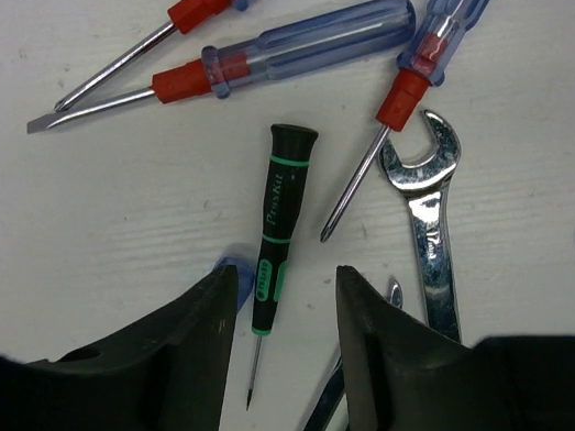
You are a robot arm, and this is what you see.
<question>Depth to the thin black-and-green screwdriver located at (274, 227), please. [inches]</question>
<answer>Approx. 7.2 in</answer>
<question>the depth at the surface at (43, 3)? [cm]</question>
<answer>Approx. 17.4 cm</answer>
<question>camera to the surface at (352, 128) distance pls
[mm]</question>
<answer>Approx. 183 mm</answer>
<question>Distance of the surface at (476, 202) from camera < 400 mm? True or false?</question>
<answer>True</answer>
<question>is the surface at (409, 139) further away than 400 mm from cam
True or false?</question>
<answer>False</answer>
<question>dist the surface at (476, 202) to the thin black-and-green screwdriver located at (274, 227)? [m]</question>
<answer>Approx. 0.091 m</answer>
